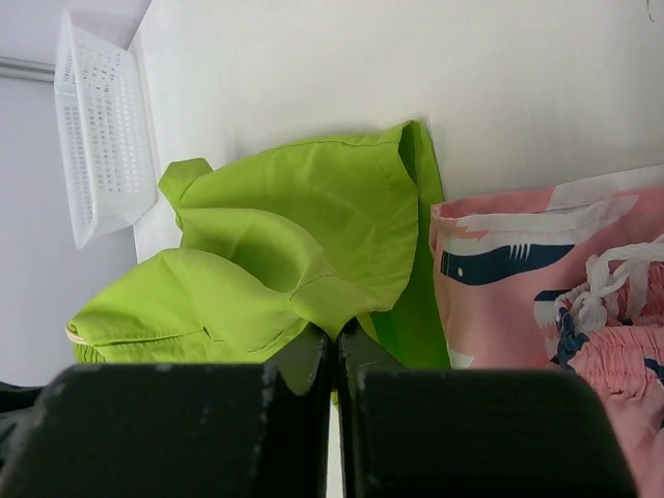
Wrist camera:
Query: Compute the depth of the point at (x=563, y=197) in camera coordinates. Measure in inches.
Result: About 7.3 in from the camera.
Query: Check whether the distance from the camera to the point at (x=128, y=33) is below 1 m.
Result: Yes
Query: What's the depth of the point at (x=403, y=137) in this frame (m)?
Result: Its depth is about 0.269 m.
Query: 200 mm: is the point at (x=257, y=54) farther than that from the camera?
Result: Yes
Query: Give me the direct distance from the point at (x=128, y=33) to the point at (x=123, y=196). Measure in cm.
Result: 29.9 cm or so.
